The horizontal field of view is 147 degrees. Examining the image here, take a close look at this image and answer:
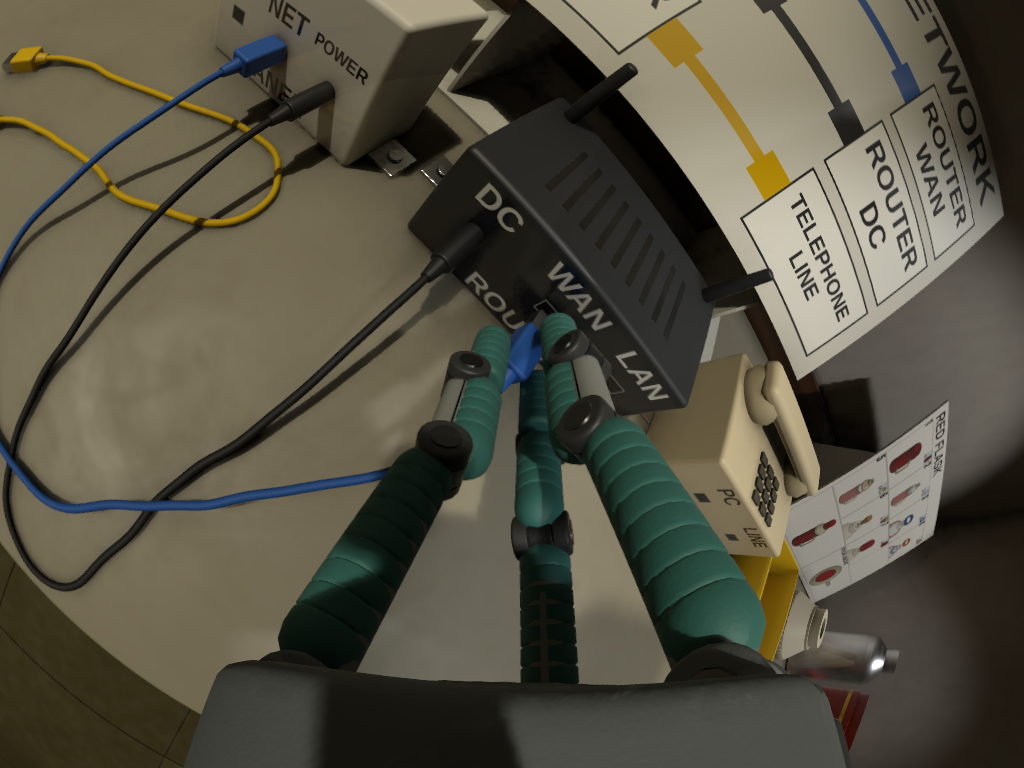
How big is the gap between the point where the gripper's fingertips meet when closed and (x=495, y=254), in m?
0.060

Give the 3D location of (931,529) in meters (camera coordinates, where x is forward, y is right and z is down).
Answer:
(0.417, 0.804, 0.279)

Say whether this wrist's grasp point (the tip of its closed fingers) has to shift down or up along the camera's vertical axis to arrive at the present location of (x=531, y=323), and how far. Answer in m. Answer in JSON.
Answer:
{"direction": "up", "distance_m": 0.020}

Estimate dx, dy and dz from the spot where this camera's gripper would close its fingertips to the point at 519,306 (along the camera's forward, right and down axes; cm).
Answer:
(4.1, -0.3, -3.3)

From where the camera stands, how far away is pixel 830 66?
0.136 m

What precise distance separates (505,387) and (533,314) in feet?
0.143

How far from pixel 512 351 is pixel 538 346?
0.049ft

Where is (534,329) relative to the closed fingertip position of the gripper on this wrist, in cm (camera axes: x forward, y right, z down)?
(1.6, 0.3, -1.7)

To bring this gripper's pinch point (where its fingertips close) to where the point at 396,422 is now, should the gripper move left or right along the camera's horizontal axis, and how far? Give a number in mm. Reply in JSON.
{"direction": "left", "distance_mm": 63}

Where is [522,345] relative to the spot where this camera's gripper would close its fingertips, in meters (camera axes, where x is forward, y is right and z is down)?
(0.010, -0.003, -0.009)

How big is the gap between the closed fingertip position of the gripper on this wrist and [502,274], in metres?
0.056

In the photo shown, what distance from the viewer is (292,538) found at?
5.83 inches

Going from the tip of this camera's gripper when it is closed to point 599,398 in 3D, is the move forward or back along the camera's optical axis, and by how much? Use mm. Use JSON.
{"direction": "back", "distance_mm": 73}

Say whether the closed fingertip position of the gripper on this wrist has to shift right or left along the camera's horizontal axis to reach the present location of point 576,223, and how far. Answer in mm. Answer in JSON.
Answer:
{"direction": "right", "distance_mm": 22}

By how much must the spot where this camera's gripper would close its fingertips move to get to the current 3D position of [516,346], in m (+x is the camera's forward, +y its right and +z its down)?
(0.008, -0.005, -0.008)

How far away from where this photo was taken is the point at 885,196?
6.79 inches

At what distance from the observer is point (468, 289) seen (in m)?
0.218

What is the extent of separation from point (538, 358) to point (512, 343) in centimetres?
1.4

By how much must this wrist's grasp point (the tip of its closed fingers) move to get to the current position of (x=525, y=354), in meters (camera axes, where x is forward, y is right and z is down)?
(0.010, -0.001, -0.005)

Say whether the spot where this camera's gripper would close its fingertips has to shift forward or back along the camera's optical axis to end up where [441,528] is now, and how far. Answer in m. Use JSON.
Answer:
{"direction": "forward", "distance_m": 0.023}
